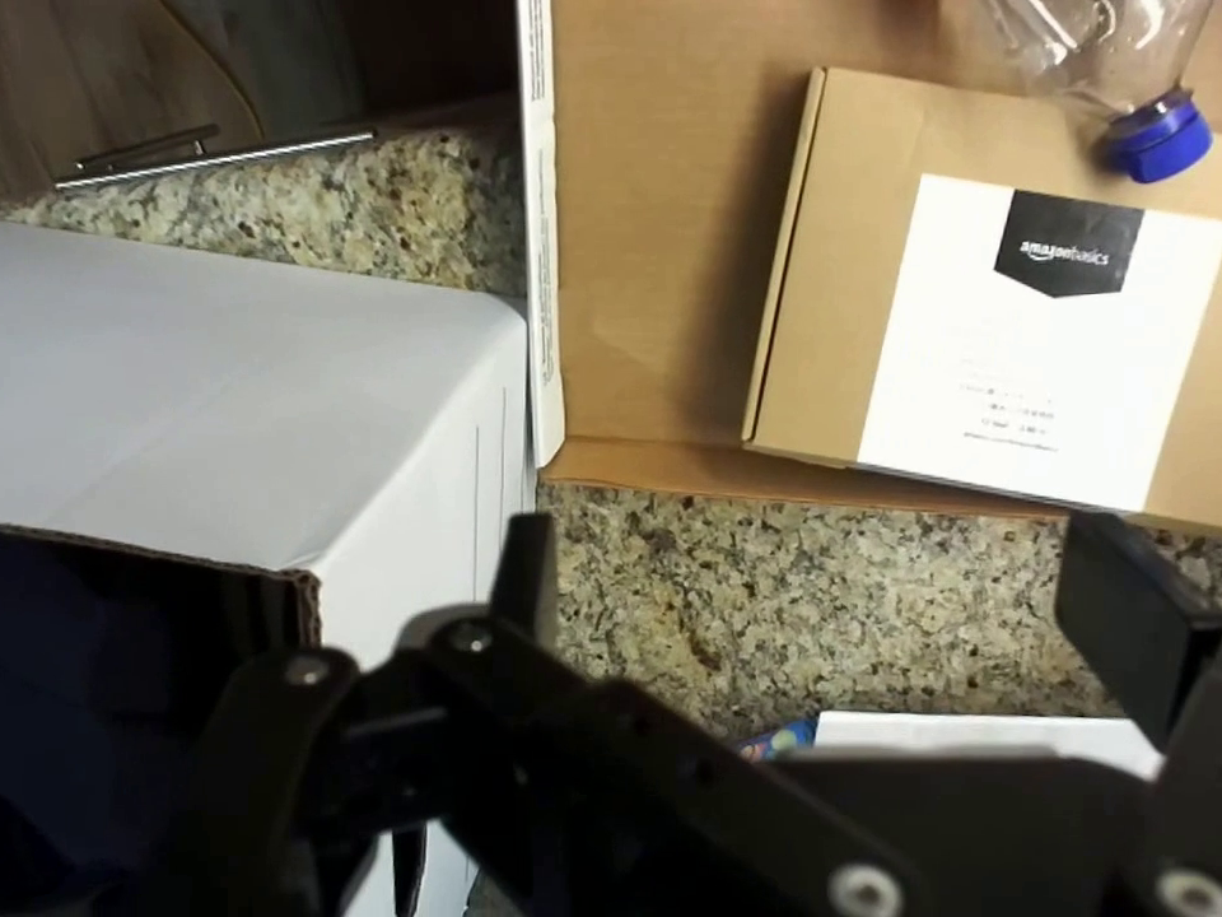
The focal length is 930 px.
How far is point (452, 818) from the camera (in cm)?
11.6
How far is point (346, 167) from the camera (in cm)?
43.5
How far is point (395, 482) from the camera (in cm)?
27.8
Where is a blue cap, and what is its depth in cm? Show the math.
Pixel: (1158, 142)
Edge pixels: (1141, 109), (1174, 175)
Size in pixels = √((1174 − 1141)² + (175 − 109)²) = 74 px
Actual size ≈ 2.9 cm
Distance from the camera = focal length × actual size ÷ size in pixels = 930 × 2.9 ÷ 74 = 36.4 cm
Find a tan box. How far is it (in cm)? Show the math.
Pixel: (1045, 329)
Edge pixels: (1030, 496), (1088, 157)
Size in pixels = √((1088 − 1030)² + (496 − 157)²) = 344 px
Actual size ≈ 14.4 cm
Distance from the camera = focal length × actual size ÷ size in pixels = 930 × 14.4 ÷ 344 = 38.9 cm
